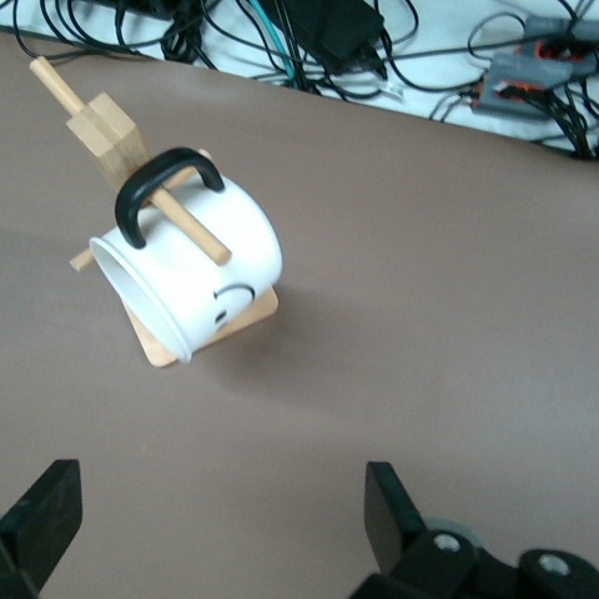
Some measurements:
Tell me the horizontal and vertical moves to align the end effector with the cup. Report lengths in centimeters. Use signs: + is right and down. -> -2.7, -5.8
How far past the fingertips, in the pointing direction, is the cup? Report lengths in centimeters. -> 10.2
